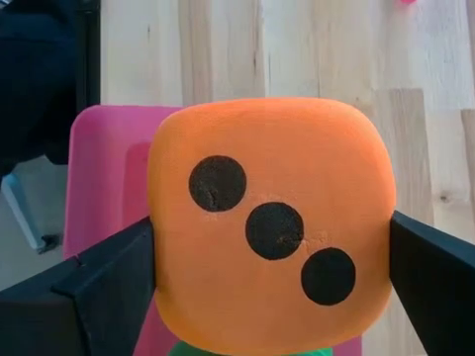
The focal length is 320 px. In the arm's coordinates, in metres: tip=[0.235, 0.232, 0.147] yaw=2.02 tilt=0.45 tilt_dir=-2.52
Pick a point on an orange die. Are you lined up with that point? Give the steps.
Orange die: pixel (272, 234)
Spot straight below the gripper: (279, 230)
Gap right in the image ≈ -0.002 m
Gap up in the image ≈ 0.000 m
Image right, in the arm's axes = (cos(yaw), sin(yaw)) = (cos(2.02), sin(2.02)) = (-0.434, 0.901)
Image up, in the arm's axes = (-sin(yaw), cos(yaw)) = (-0.901, -0.434)
Move = gap right · image right + gap up · image up = -0.002 · (-0.434, 0.901) + 0.000 · (-0.901, -0.434) = (0.001, -0.002) m
Goal = tip + move = (0.235, 0.232) + (0.001, -0.002) = (0.236, 0.230) m
Length of the move = √(0.001² + (-0.002)²) = 0.002 m
Lined up (within 0.02 m)? 0.002 < 0.02, so yes
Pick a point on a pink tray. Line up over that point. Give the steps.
Pink tray: pixel (111, 178)
Spot straight below the gripper: (279, 230)
Gap right in the image ≈ -0.126 m
Gap up in the image ≈ 0.027 m
Image right, in the arm's axes = (cos(yaw), sin(yaw)) = (cos(2.02), sin(2.02)) = (-0.434, 0.901)
Image up, in the arm's axes = (-sin(yaw), cos(yaw)) = (-0.901, -0.434)
Move = gap right · image right + gap up · image up = -0.126 · (-0.434, 0.901) + 0.027 · (-0.901, -0.434) = (0.030, -0.125) m
Goal = tip + move = (0.235, 0.232) + (0.030, -0.125) = (0.265, 0.107) m
Length of the move = √(0.030² + (-0.125)²) = 0.129 m
Lined up to begin with (within 0.02 m)? 0.129 ≥ 0.02, so no
